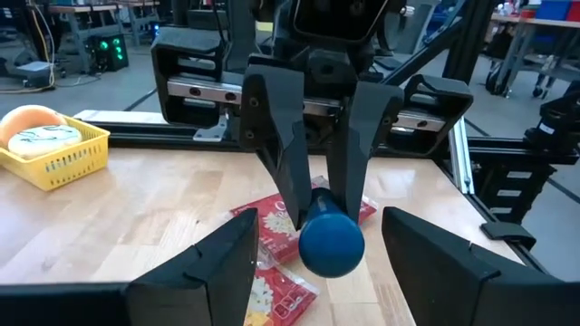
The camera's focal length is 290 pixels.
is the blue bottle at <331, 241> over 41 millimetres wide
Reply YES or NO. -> NO
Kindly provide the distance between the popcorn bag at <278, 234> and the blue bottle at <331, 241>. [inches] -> It's about 9.9 inches.
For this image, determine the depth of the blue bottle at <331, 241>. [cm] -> 8.6 centimetres from the camera.
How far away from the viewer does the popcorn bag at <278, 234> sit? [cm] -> The camera is 32.9 centimetres from the popcorn bag at <278, 234>.
